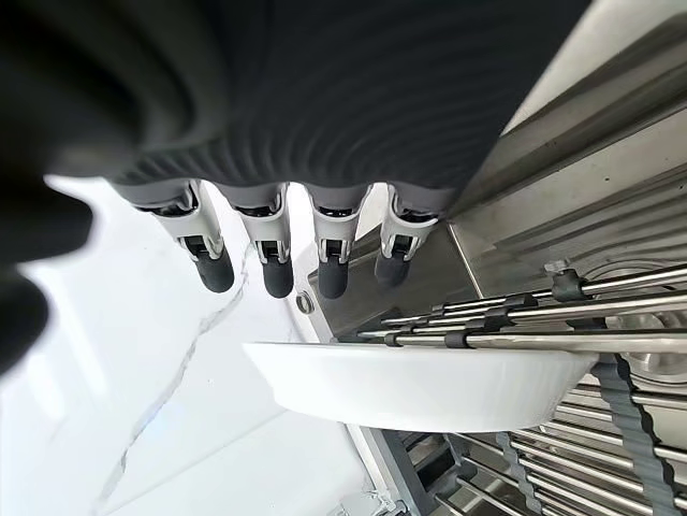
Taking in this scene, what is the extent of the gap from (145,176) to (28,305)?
1.39 inches

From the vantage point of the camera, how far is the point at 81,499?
40.9 cm

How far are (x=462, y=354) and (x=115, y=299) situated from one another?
18.10 inches

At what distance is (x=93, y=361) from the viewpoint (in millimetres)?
437

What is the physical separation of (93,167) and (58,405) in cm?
48.8

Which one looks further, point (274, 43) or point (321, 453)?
point (321, 453)

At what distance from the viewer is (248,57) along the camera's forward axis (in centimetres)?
5.2

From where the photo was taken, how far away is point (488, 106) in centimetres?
6.3

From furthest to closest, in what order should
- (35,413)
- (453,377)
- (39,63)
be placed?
1. (35,413)
2. (453,377)
3. (39,63)

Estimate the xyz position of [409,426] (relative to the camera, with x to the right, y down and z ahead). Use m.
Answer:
(0.033, 0.060, 0.135)

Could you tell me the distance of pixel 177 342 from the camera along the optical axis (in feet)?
1.529

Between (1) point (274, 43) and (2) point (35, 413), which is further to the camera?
(2) point (35, 413)

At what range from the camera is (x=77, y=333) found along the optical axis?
43.4 centimetres

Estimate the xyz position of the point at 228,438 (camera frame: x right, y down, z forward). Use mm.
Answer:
(-137, 227, 476)

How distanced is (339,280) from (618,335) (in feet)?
0.340

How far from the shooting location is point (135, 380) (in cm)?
45.0

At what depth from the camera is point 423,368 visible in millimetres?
126

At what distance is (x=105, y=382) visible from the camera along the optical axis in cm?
43.9

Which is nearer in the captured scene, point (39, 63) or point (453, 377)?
point (39, 63)

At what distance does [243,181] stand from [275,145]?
0.56 inches

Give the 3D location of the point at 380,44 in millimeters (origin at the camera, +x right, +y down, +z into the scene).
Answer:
(8, -35, 51)

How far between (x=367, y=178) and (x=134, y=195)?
0.059 m

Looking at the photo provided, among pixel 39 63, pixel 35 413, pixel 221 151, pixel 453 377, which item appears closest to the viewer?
pixel 39 63
